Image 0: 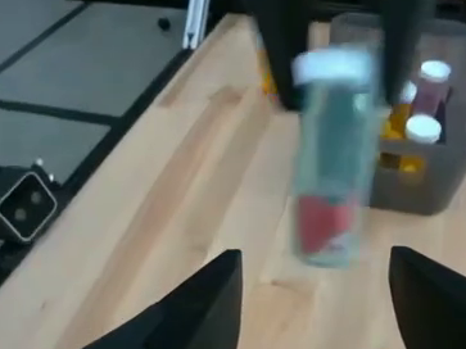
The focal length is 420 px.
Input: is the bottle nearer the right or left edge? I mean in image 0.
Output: right
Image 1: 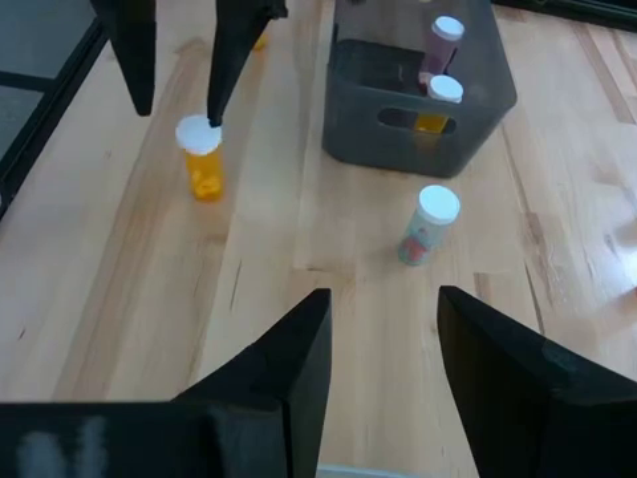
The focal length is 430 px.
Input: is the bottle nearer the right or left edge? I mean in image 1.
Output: left
